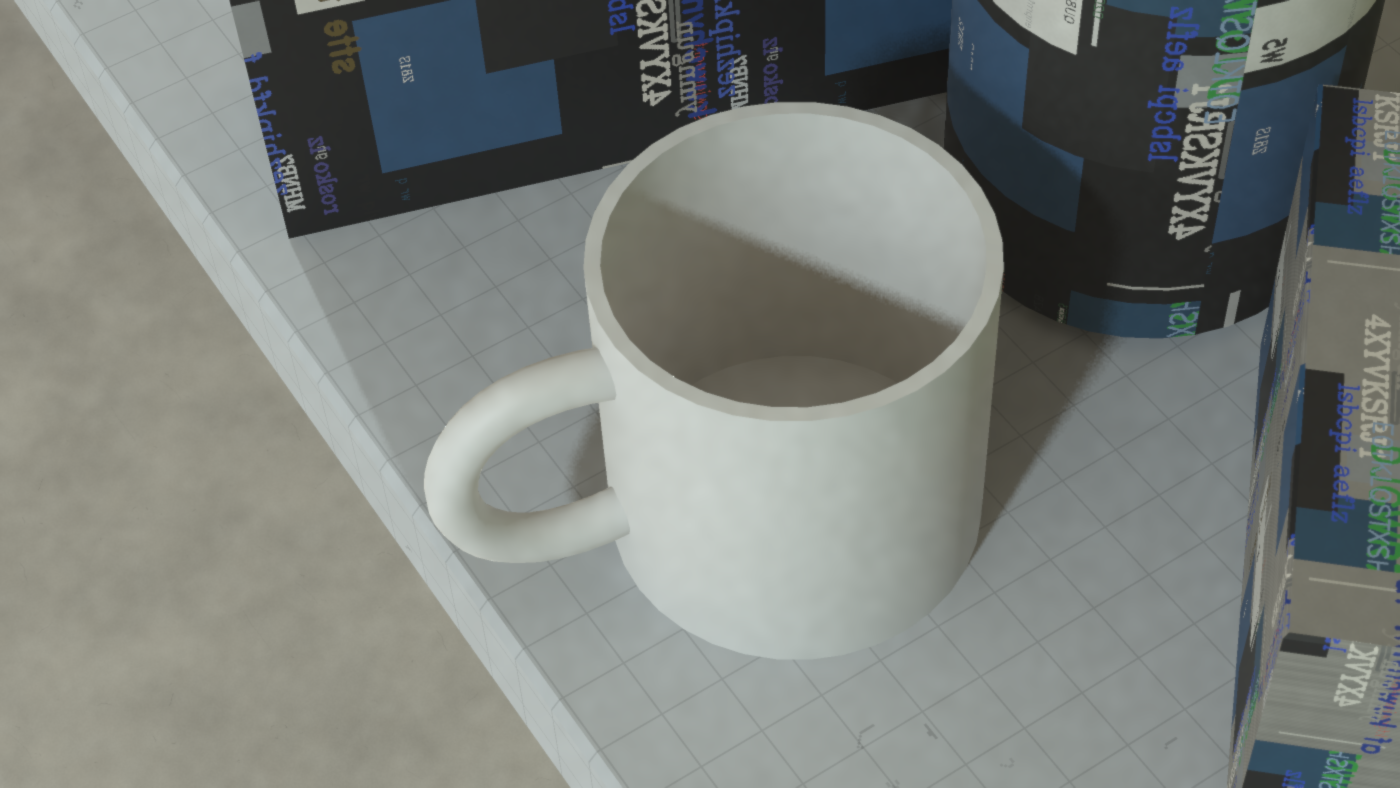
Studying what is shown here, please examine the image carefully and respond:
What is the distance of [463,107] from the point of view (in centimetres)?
55.2

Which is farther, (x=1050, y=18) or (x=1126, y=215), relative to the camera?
(x=1126, y=215)

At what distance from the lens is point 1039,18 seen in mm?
479

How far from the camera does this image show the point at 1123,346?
544 mm

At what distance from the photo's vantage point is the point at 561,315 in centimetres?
55.4

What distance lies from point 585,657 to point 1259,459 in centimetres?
13.8

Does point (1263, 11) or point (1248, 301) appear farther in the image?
point (1248, 301)

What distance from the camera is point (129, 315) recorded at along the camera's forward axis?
4.625ft

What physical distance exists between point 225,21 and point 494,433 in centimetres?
20.0

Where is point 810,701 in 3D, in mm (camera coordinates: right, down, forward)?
(21, 59, 493)

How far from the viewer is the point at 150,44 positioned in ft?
2.00

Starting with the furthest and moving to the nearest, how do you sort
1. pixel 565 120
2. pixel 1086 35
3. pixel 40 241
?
pixel 40 241
pixel 565 120
pixel 1086 35

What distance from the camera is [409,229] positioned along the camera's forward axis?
0.57 meters

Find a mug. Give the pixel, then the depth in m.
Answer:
(770, 314), 0.529 m

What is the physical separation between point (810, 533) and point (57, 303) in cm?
102.7

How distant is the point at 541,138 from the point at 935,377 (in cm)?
15.5

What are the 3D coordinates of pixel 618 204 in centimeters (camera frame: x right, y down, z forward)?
(-1.5, -3.5, 47.1)

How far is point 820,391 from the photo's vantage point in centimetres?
53.4
